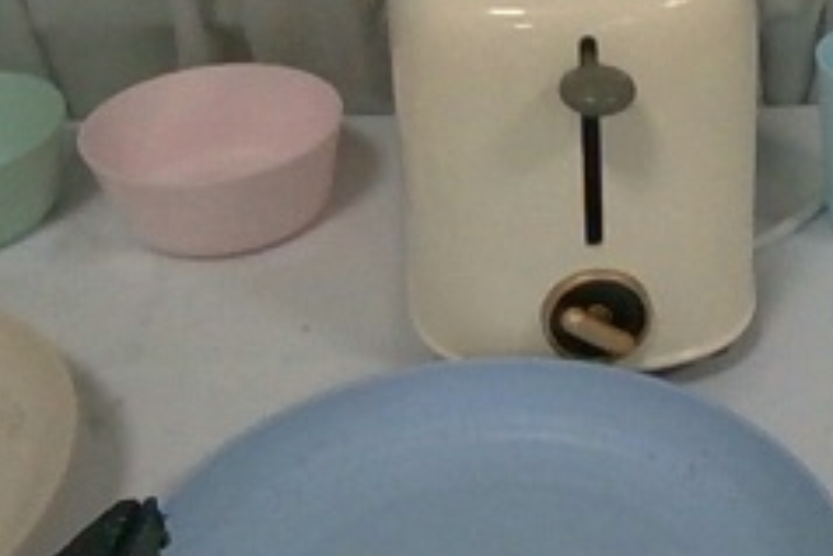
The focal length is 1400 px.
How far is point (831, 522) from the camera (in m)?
0.430
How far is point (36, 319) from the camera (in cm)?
57.7
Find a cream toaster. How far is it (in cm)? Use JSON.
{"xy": [572, 75], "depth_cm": 44.9}
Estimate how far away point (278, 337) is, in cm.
56.2
